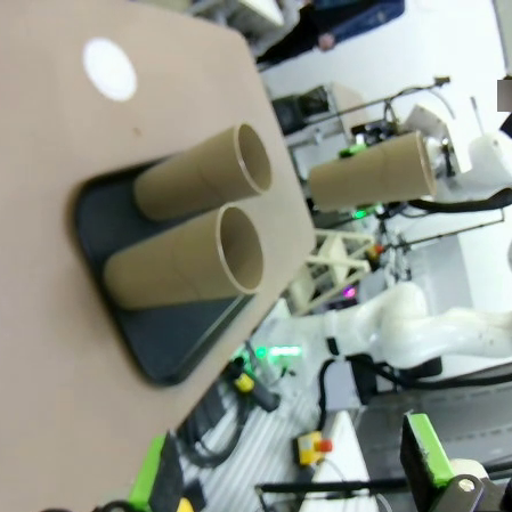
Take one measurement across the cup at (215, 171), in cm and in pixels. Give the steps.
Physical size ≈ 16.8 cm
Edge pixels: (136, 200), (266, 153)
Size in the image = √((266 - 136)² + (200 - 153)²) = 138 px
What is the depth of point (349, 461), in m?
1.266
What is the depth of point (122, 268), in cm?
41.2
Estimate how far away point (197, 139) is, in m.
0.657
